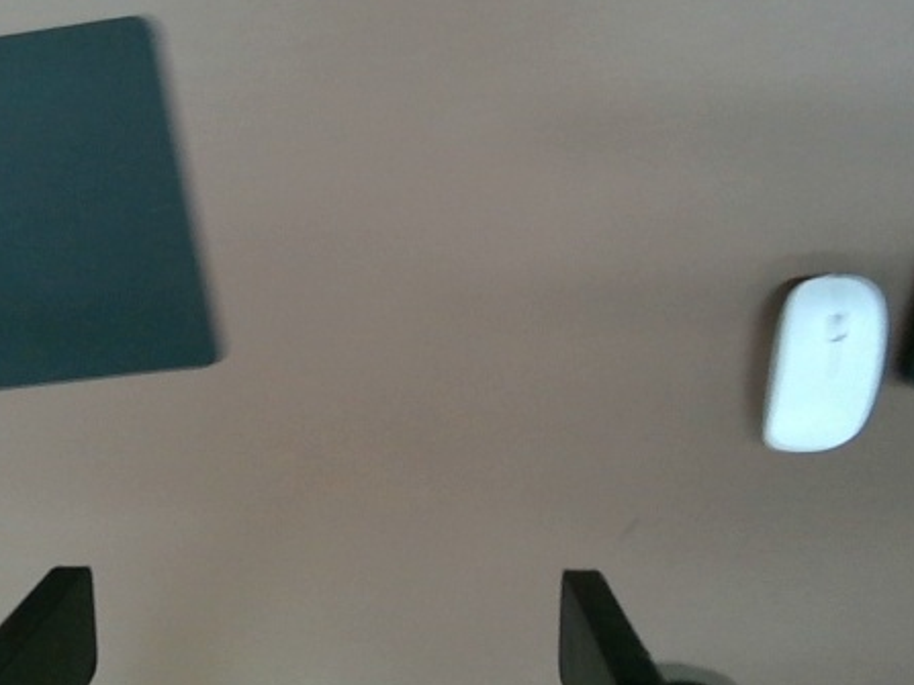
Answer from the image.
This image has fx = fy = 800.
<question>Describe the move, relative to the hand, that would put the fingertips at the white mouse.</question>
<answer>Right by 27.6 centimeters, up by 0.4 centimeters, forward by 30.3 centimeters.</answer>
